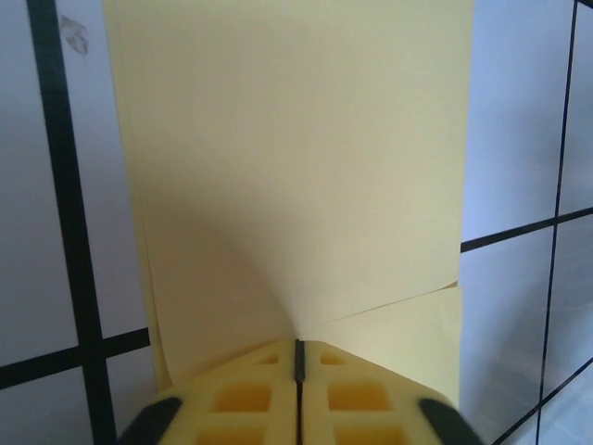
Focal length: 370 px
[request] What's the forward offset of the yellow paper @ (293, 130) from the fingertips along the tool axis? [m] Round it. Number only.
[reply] 0.02
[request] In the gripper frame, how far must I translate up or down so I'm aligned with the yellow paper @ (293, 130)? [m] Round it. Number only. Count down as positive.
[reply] -0.05
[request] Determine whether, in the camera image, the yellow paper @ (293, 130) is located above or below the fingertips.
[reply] above
